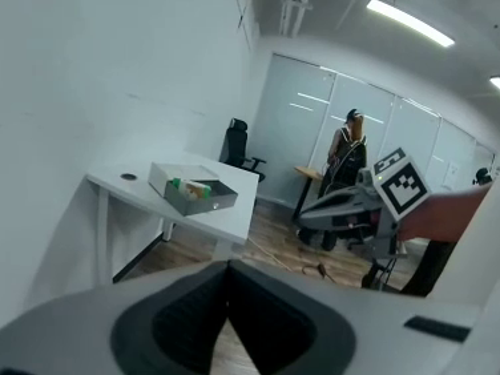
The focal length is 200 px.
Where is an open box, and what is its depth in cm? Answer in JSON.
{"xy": [208, 202], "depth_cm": 60.0}
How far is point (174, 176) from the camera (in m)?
0.644
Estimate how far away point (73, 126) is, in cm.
52.0
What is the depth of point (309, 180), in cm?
271.7
